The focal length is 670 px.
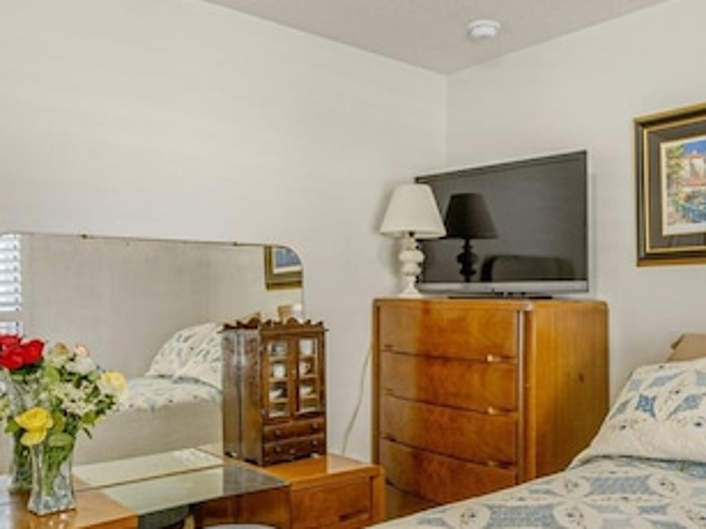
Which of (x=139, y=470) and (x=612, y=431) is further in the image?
(x=139, y=470)

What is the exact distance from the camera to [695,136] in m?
2.59

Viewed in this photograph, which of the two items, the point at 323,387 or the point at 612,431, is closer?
the point at 612,431

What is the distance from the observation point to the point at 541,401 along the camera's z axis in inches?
103

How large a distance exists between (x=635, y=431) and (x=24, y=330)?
6.92 feet

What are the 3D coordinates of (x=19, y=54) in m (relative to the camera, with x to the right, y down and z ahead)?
(-1.15, -0.74, 2.61)

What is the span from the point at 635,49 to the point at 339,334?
190 cm

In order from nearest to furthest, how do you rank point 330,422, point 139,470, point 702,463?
point 702,463 < point 139,470 < point 330,422

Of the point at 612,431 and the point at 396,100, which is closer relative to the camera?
the point at 612,431

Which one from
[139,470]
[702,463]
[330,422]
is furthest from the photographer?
[330,422]

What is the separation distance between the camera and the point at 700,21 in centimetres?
264

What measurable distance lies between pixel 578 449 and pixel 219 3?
8.03 ft

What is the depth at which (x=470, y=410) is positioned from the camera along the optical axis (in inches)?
110

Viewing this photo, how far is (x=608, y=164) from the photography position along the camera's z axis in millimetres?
2945

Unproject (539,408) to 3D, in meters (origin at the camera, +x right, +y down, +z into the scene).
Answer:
(0.76, 0.58, 2.60)

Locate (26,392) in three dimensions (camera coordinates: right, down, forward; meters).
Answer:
(-1.01, 0.41, 2.26)

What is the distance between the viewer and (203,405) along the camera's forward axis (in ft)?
9.50

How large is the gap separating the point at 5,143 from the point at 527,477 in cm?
227

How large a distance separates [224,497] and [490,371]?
1.14 meters

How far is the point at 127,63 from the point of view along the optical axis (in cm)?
283

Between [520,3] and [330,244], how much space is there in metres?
1.40

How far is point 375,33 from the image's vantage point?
328cm

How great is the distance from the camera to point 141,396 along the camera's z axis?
2.77m
